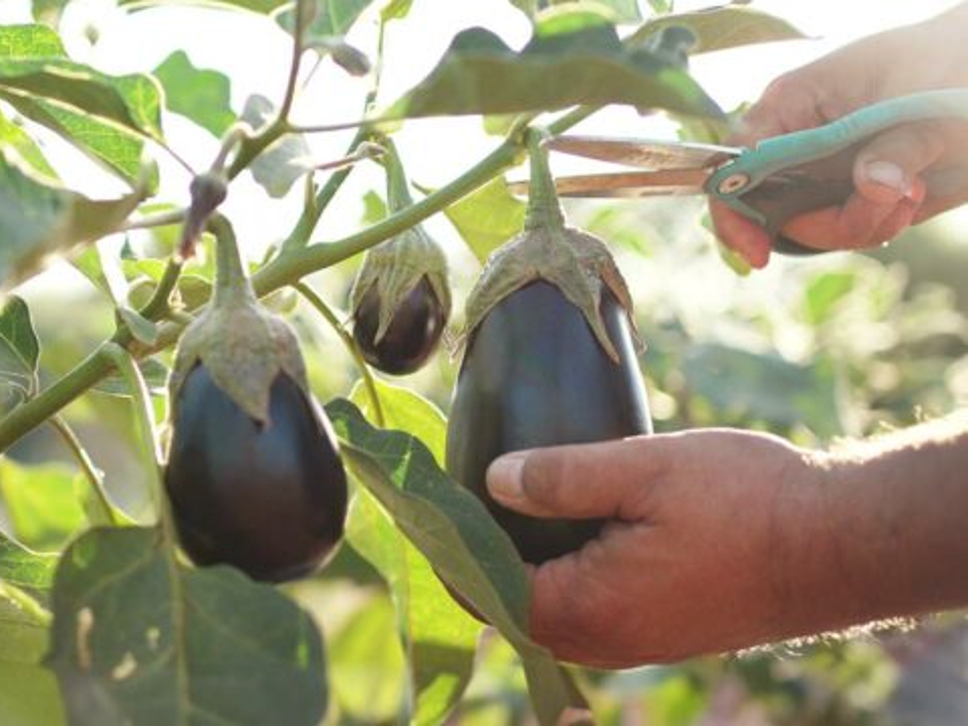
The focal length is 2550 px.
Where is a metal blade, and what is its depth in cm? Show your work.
Location: (628, 184)
Endpoints: (511, 188), (704, 180)
Apparent size = √((704 - 511)² + (188 - 180)²) = 193 px
Real size ≈ 8.5 cm
Distance = focal length × real size / apparent size = 2550 × 8.5 / 193 = 112.3 cm
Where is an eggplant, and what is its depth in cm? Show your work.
Location: (541, 400)
Endpoints: (519, 553), (565, 297)
Apparent size = √((565 - 519)² + (553 - 297)²) = 260 px
Real size ≈ 9.6 cm
Distance = focal length × real size / apparent size = 2550 × 9.6 / 260 = 94.2 cm
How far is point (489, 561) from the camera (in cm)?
84.8
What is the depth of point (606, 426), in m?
0.952
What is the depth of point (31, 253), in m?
0.747
